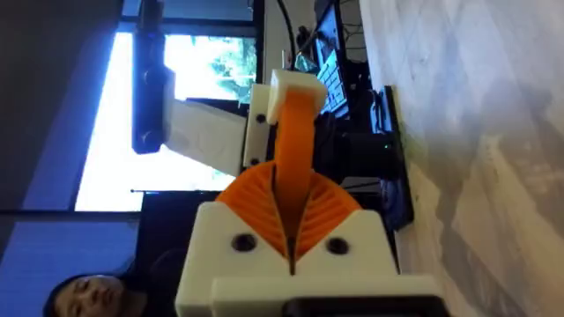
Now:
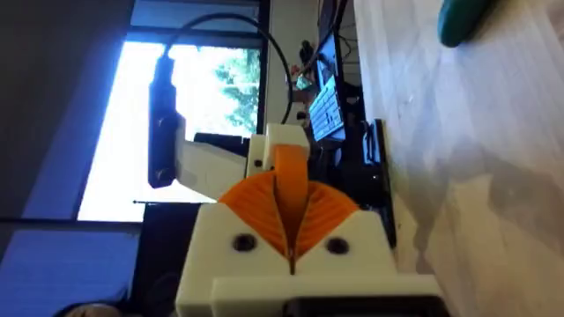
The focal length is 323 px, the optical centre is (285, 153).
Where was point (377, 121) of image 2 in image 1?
[386, 87]
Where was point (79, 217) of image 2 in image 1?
[77, 208]
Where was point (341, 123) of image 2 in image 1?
[344, 100]
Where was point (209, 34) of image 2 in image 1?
[203, 23]
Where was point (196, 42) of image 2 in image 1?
[191, 32]
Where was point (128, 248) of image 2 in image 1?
[127, 237]
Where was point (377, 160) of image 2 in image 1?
[388, 129]
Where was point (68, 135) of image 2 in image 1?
[62, 127]
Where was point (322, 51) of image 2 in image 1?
[320, 28]
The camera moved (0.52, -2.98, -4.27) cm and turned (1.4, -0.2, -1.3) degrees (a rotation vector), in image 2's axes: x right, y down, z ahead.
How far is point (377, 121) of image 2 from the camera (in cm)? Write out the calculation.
Same point in image 1: (386, 87)
Lens distortion: small
Without the rotation = (386, 87) rotated by (-1.4, 0.2, 1.3) degrees = (388, 97)
Shift in y = 97 − 121 = -24 px
Pixels from centre = 97 − 153 = -56 px
Depth = (focal length × move down − pixels from centre × move ahead) ÷ shift = (323 × (-2.98) − (-56) × (-4.27)) ÷ (-24) = (-962.54 − 239.12) ÷ (-24) = -1201.66 ÷ (-24) = 50.1 cm
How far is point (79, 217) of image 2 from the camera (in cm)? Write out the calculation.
Same point in image 1: (77, 208)
Lens distortion: small
Without the rotation = (77, 208) rotated by (-1.4, 0.2, 1.3) degrees = (76, 211)
Shift in y = 211 − 217 = -6 px, too small to triangulate
Estimated depth ≈ 215.1 cm
